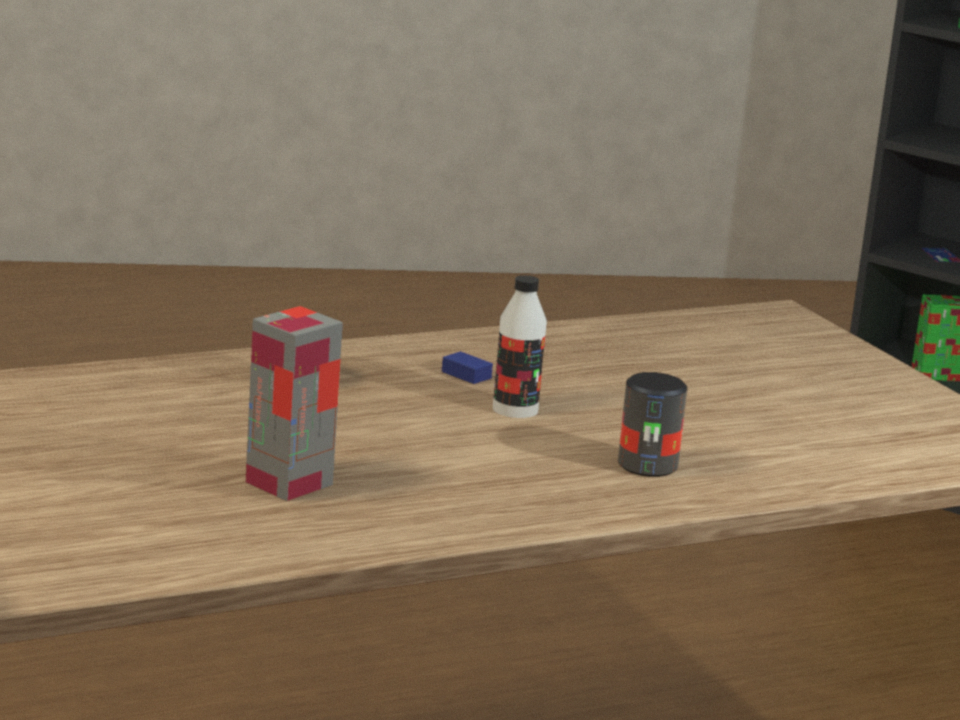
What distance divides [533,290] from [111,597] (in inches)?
29.69

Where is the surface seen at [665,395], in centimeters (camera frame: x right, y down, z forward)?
(21.9, 4.2, 261.3)

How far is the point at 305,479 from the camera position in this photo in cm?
251.3

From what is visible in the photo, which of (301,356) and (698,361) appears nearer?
(301,356)

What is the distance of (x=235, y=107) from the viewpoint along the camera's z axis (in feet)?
18.050

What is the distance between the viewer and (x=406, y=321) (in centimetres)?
534.5

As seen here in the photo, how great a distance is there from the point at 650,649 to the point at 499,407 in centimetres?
114.0

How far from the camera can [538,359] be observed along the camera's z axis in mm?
2784

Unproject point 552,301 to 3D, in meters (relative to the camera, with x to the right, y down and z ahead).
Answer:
(0.183, -0.147, 5.579)

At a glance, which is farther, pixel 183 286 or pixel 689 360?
pixel 183 286

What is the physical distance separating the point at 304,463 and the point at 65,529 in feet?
0.928

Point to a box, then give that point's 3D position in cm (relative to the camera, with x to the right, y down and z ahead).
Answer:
(293, 402), at (-20.7, 4.7, 246.0)

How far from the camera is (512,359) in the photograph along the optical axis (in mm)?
2775

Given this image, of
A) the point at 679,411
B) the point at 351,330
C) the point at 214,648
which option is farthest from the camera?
the point at 351,330

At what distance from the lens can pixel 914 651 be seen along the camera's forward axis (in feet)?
12.777

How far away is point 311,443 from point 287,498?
0.068 m

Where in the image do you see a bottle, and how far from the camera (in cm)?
[520, 352], 276.9 cm

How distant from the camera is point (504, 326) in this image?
2.771 m

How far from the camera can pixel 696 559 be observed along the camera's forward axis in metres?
4.186
